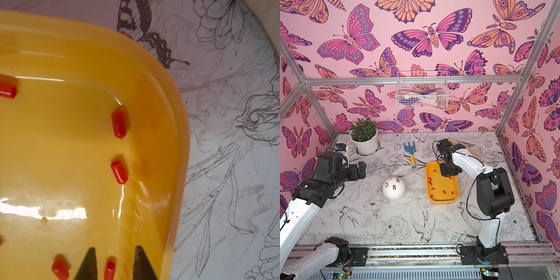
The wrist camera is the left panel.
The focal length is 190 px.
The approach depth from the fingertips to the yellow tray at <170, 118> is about 20 millimetres.
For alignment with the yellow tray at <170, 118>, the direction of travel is right.
